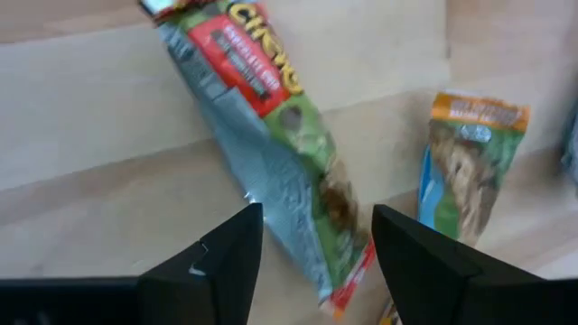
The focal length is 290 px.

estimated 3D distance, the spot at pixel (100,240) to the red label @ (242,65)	8.2 cm.
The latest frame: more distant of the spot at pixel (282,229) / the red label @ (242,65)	The spot at pixel (282,229).
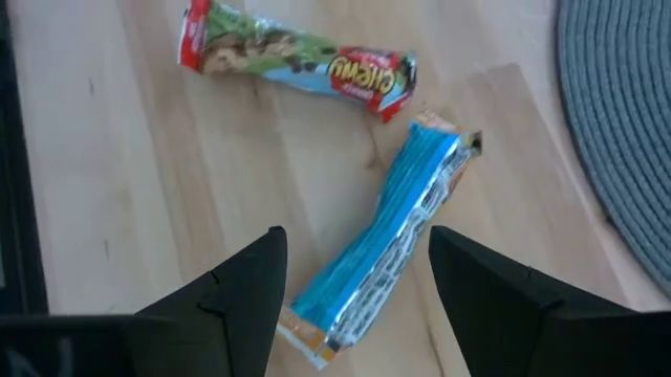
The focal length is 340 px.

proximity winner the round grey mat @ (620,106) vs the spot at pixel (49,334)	The spot at pixel (49,334).
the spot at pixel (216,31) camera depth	17.5 cm.
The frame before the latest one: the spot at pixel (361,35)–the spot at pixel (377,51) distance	1.0 cm.
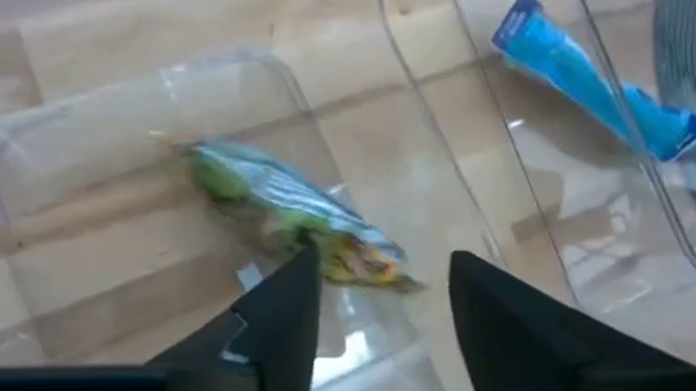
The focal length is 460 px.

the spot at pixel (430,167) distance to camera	25.0 cm.
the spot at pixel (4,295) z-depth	18.8 cm.
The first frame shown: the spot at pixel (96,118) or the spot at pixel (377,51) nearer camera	The spot at pixel (96,118).
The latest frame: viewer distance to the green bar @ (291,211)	20.5 cm.
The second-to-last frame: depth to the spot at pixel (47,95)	19.6 cm.
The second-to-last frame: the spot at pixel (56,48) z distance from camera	20.1 cm.
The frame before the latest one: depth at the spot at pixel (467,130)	18.0 cm.
